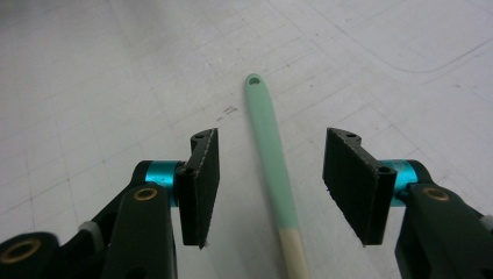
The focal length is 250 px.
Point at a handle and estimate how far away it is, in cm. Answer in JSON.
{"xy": [268, 144], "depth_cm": 15.5}
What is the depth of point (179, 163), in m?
0.08
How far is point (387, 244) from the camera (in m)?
0.12
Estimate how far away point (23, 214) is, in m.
0.15
